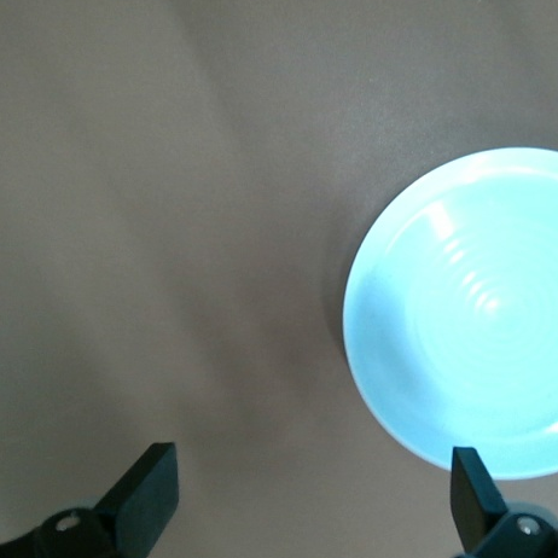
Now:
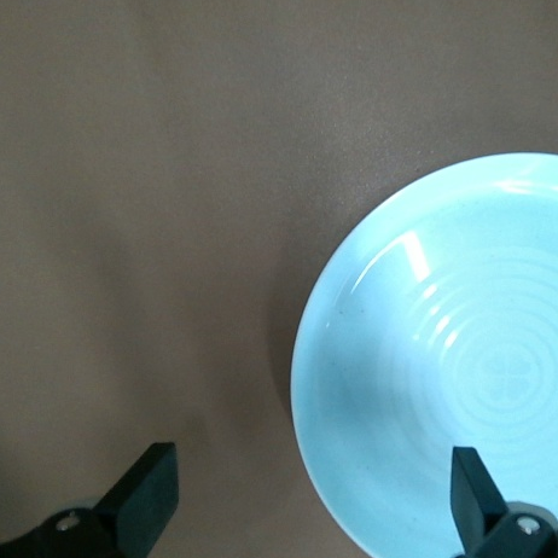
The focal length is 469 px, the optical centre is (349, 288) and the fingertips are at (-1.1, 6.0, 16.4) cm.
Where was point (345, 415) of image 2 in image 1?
[384, 352]
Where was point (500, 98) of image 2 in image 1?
[481, 104]
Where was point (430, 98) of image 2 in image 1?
[427, 111]
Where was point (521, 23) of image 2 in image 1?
[491, 43]
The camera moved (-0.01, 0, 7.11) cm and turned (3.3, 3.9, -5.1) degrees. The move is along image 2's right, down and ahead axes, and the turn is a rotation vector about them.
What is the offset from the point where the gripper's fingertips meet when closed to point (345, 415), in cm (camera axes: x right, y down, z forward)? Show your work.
In image 1: (384, 352)
Lens distortion: small
Without the rotation = (384, 352) rotated by (-3.3, -3.9, 5.1) degrees = (345, 381)
Shift in y = 381 − 415 = -34 px
Pixels from centre = 381 − 288 = 93 px
Depth = (focal length × move down − pixels from centre × move ahead) / shift = (469 × 0 − 93 × 7.11) / (-34) = (0 − 661.23) / (-34) = -661.23 / (-34) = 19.4 cm
Right of the camera = (x − centre x) × depth / focal length = (345 − 349) × 19.4 / 469 = -0.2 cm
Down from the camera = (y − centre y) × depth / focal length = (415 − 288) × 19.4 / 469 = 5.3 cm
Offset = (right, down, depth) − fingertips = (-0.2, 5.3, 19.4) − (-1.1, 6.0, 16.4) = (0.9, -0.7, 3.0) cm
Is that point where the fingertips would close? no
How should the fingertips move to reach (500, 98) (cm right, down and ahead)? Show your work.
In image 1: (481, 104)
Lens distortion: small
Without the rotation = (481, 104) rotated by (-3.3, -3.9, 5.1) degrees = (459, 148)
Shift in y = 148 − 98 = 50 px
Pixels from centre = 148 − 288 = -140 px
Depth = (focal length × move down − pixels from centre × move ahead) / shift = (469 × 0 − (-140) × 7.11) / 50 = (0 − (-995.4)) / 50 = 995.4 / 50 = 19.9 cm
Right of the camera = (x − centre x) × depth / focal length = (500 − 349) × 19.9 / 469 = 6.4 cm
Down from the camera = (y − centre y) × depth / focal length = (98 − 288) × 19.9 / 469 = -8.1 cm
Offset = (right, down, depth) − fingertips = (6.4, -8.1, 19.9) − (-1.1, 6.0, 16.4) = (7.5, -14.1, 3.5) cm
Is that point where the fingertips would close? no
